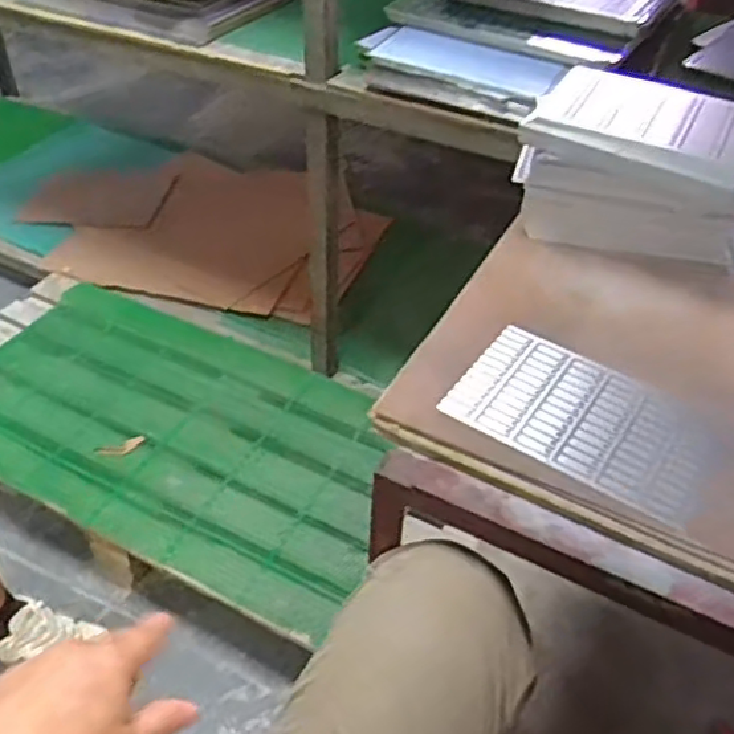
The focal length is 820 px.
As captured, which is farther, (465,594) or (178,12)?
(178,12)

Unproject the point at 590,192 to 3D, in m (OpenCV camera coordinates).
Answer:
(0.210, -0.164, 0.764)

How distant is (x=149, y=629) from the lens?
475 mm

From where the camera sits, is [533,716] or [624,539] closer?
[624,539]

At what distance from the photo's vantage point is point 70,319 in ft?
5.411

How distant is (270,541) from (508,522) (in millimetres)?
767

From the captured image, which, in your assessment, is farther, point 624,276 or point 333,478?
point 333,478

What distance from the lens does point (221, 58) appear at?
126.7cm

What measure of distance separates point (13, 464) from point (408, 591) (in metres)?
1.044

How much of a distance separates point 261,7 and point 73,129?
1.039m

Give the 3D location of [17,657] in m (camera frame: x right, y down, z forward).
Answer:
(-0.500, 0.415, 1.199)

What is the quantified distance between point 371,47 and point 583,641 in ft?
2.790

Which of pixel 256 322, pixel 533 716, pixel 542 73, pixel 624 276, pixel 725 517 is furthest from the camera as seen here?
pixel 256 322

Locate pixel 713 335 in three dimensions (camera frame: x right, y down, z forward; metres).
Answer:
(0.315, -0.029, 0.747)

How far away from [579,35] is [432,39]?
0.840ft

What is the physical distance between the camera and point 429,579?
582 millimetres

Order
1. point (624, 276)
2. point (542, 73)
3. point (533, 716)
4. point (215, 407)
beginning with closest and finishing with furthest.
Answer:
point (624, 276), point (533, 716), point (542, 73), point (215, 407)

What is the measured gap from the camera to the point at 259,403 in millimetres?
1520

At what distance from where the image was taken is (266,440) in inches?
56.66

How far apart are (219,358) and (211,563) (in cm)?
47.9

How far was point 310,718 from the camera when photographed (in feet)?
1.799

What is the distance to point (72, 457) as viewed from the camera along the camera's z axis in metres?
1.416

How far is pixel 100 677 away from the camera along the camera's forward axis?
16.35 inches
